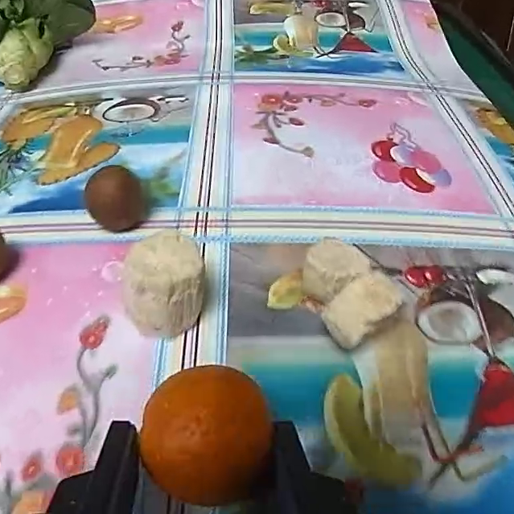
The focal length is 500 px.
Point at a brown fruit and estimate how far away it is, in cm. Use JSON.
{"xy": [112, 195], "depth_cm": 17.8}
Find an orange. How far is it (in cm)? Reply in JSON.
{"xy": [205, 427], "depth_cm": 10.2}
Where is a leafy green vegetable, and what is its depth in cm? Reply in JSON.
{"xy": [35, 10], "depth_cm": 29.8}
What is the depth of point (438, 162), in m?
0.218
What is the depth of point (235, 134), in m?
0.240
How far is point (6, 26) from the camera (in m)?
0.287
